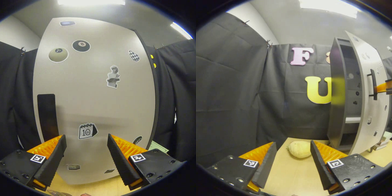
| viewer distance to the dark handle located at x=47, y=115 | 13.6 cm |
| camera depth of the calendar located at x=87, y=131 | 16.5 cm |
| distance camera to the surface at x=133, y=49 | 22.8 cm |
